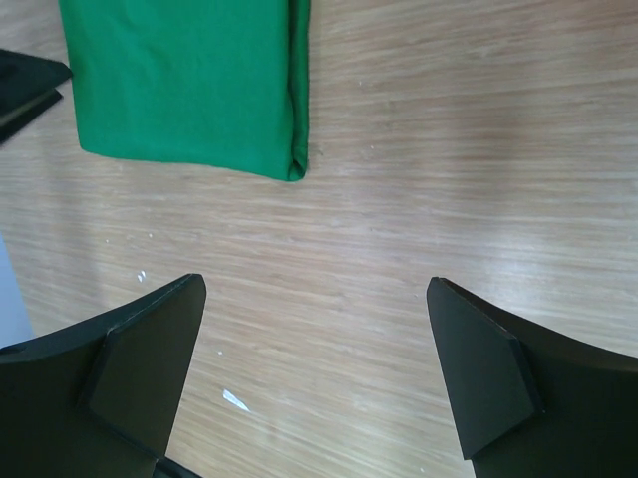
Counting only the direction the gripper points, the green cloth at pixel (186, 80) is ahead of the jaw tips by 0.19 m.
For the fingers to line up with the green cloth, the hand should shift 0.10 m left.
